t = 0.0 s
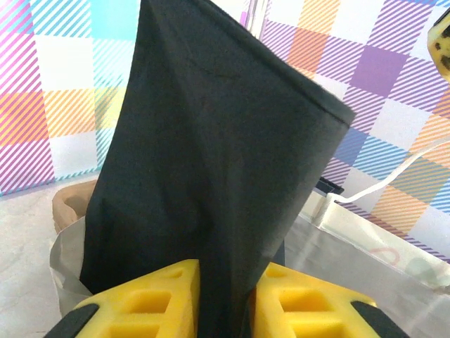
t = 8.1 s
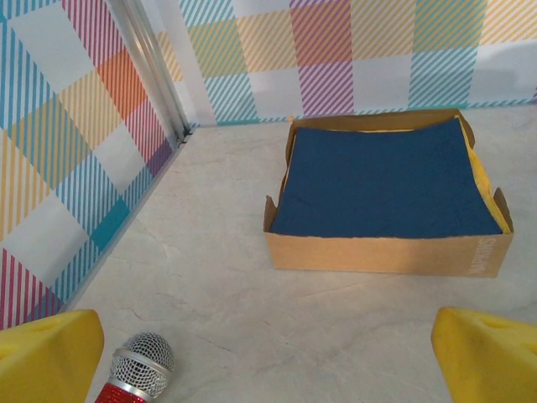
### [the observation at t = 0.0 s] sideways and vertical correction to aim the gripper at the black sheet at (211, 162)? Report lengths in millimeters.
left: 4 millimetres and up: 39 millimetres

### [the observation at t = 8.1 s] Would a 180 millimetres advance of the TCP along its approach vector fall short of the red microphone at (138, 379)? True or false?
false

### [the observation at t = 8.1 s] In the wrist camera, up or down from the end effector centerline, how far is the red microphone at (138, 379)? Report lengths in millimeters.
down: 154 millimetres

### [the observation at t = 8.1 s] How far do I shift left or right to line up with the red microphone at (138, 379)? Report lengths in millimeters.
left: 94 millimetres

